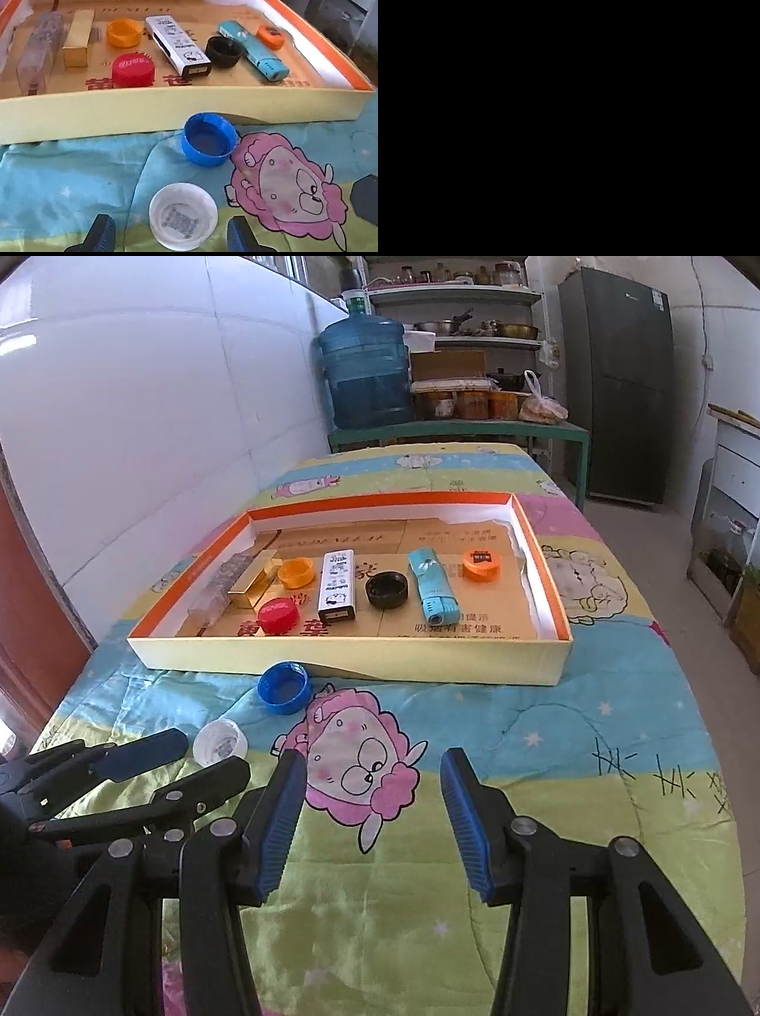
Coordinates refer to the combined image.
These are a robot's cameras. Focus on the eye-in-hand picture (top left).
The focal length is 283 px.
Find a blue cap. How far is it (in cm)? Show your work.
Location: (209, 139)
Edge pixels: (183, 127), (231, 151)
Apparent size = sqrt((231 - 183)^2 + (151 - 127)^2) = 54 px
True size ≈ 3.0 cm
Depth = focal length * true size / apparent size = 283 * 3.0 / 54 = 15.7 cm
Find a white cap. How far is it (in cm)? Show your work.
Location: (183, 216)
Edge pixels: (149, 217), (218, 217)
Apparent size = 218 - 149 = 69 px
True size ≈ 3.1 cm
Depth = focal length * true size / apparent size = 283 * 3.1 / 69 = 12.7 cm
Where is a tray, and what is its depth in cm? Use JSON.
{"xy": [156, 119], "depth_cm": 15.7}
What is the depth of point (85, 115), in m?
0.141
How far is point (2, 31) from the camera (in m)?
0.188
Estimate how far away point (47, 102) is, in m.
0.128
